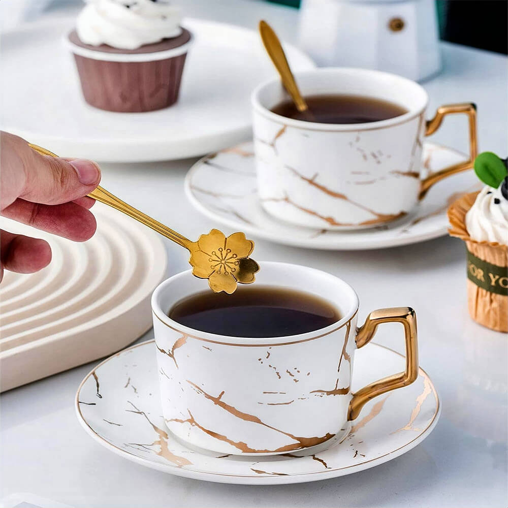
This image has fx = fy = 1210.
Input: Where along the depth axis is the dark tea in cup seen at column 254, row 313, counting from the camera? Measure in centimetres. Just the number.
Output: 47.0
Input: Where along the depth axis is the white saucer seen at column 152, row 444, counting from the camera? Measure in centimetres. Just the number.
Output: 46.2
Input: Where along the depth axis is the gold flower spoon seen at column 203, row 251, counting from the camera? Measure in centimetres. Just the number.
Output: 46.9
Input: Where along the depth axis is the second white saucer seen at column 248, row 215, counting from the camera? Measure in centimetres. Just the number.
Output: 65.9
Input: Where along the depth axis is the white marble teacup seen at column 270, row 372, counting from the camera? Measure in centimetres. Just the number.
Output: 44.0
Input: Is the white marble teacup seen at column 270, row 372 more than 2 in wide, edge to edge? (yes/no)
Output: Yes
